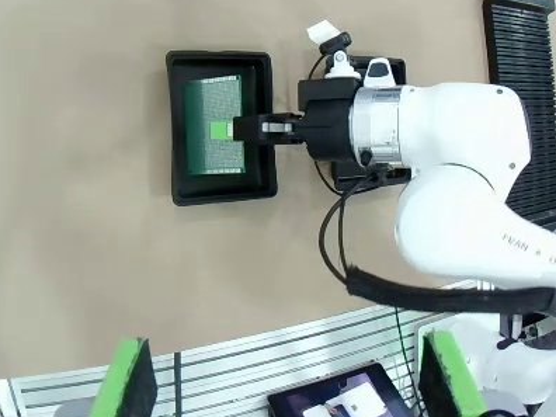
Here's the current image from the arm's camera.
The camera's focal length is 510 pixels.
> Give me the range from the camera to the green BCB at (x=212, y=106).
The green BCB at (x=212, y=106) sits about 644 mm away.
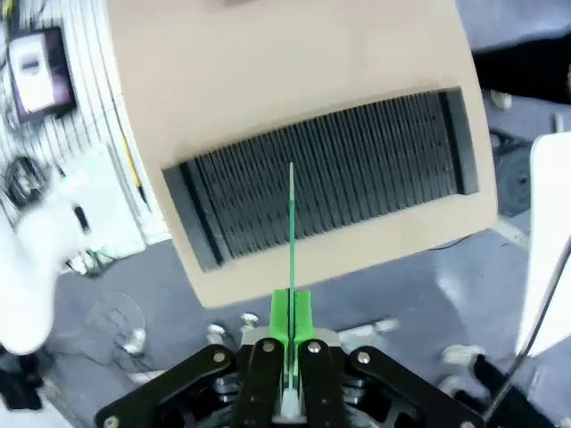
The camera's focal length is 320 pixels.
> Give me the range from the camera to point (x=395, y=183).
Point (x=395, y=183) sits about 487 mm away.
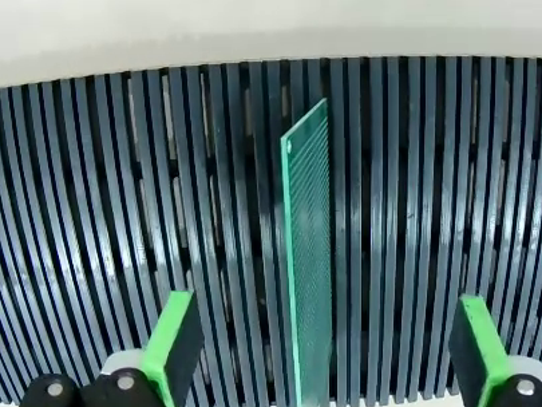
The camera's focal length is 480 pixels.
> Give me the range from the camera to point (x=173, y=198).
Point (x=173, y=198) sits about 201 mm away.
